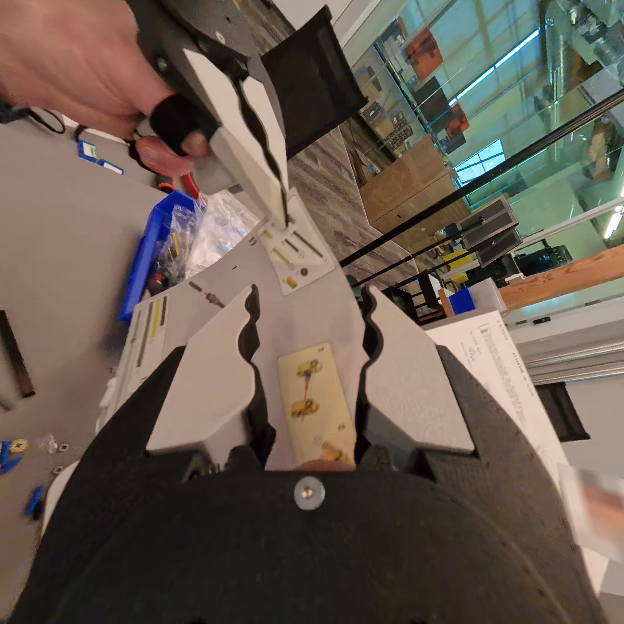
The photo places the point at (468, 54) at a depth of 405 cm.
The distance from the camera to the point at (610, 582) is 278 cm.
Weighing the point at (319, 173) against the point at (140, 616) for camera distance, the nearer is the point at (140, 616).
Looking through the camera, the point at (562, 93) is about 379 cm away.
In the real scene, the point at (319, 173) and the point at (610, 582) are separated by 533 cm, point to point.
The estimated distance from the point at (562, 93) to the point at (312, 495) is 611 cm.
